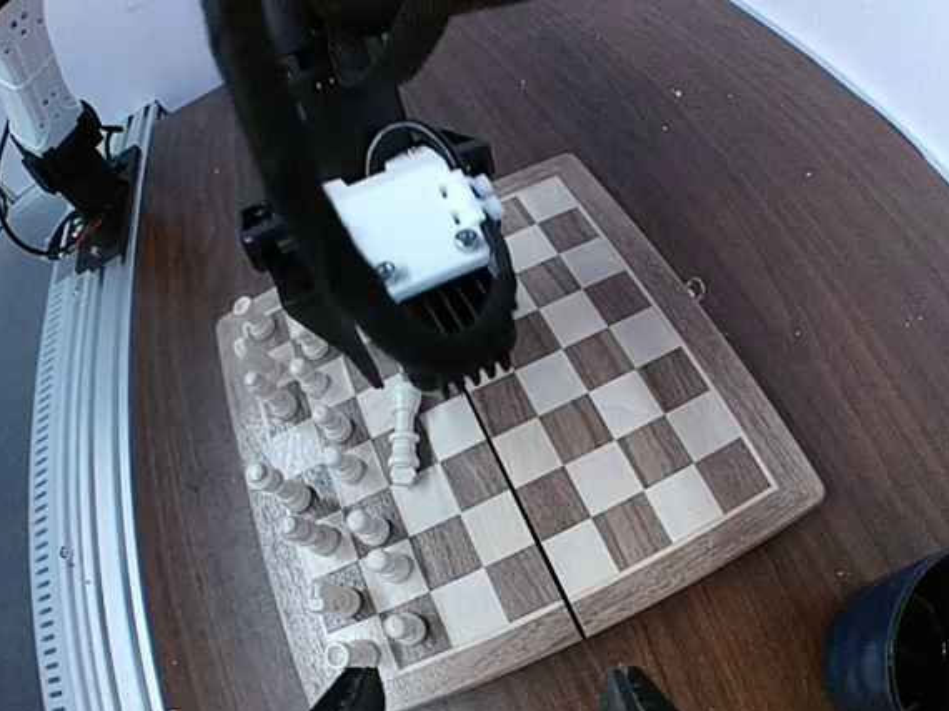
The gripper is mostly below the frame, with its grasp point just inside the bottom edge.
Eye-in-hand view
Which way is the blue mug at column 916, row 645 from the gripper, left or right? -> right
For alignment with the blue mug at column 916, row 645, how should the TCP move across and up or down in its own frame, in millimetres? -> 226mm to the right, then 120mm down
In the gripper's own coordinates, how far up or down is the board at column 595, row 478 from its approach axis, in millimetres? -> 62mm down
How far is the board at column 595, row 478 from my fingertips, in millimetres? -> 193mm
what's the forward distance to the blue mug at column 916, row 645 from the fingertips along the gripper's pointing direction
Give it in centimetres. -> 8.4cm
